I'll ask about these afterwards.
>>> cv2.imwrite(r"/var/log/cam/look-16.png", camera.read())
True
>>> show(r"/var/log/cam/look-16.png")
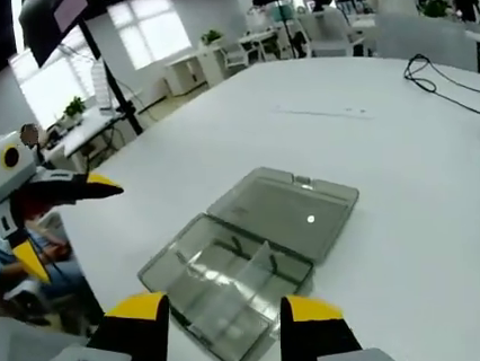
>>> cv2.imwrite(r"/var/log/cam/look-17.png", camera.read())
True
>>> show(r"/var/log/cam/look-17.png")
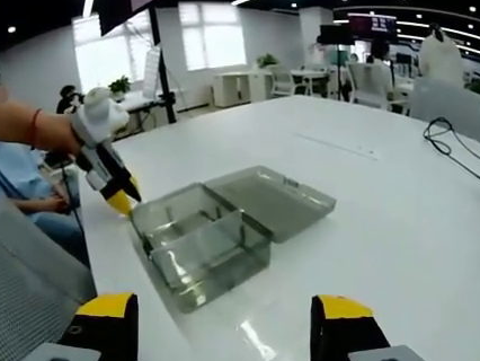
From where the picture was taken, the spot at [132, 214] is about twenty-nine centimetres away.
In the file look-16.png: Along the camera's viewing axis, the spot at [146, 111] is four hundred fifty-five centimetres out.
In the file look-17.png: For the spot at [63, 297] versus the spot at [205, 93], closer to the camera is the spot at [63, 297].
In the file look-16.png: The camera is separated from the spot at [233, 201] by thirty-two centimetres.
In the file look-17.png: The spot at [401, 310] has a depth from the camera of seventeen centimetres.
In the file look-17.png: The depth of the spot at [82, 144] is twenty-nine centimetres.
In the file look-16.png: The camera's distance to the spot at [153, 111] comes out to four hundred forty-five centimetres.
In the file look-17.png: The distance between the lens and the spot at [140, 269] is twenty-six centimetres.
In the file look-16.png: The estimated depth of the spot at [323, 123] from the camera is forty-eight centimetres.
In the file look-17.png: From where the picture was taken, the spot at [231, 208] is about twenty-nine centimetres away.
